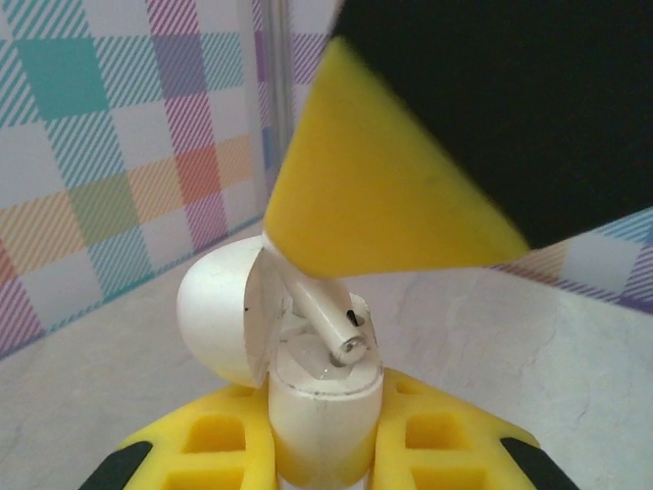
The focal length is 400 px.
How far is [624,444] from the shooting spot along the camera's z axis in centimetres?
37.8

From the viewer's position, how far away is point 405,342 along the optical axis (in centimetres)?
50.2

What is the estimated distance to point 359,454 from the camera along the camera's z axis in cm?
6.5

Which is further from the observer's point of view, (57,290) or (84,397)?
(57,290)

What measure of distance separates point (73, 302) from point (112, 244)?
9.7 cm

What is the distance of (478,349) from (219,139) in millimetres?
546

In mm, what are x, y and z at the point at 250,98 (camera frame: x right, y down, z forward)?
(-134, -282, 762)

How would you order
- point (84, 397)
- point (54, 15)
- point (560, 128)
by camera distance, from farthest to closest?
point (54, 15) > point (84, 397) > point (560, 128)

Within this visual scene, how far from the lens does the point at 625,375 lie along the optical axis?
45.2 cm

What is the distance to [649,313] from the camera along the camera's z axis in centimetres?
59.3

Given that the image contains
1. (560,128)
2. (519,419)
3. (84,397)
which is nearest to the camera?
(560,128)

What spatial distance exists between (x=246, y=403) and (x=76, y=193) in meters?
0.572

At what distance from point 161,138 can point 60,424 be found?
414 mm

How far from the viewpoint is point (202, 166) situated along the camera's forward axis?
0.706 m

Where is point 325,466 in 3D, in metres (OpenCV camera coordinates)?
(0.001, 0.035, 0.064)

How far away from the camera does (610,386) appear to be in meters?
0.437

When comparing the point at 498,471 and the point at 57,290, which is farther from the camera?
the point at 57,290

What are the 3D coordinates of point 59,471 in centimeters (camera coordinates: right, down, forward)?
(-23.7, 20.4, 36.0)

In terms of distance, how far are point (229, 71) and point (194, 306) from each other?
28.58 inches

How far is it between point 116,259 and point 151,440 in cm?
61.8

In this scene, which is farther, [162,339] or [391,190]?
[162,339]

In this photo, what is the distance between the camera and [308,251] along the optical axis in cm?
6.7

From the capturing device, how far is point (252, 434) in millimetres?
62
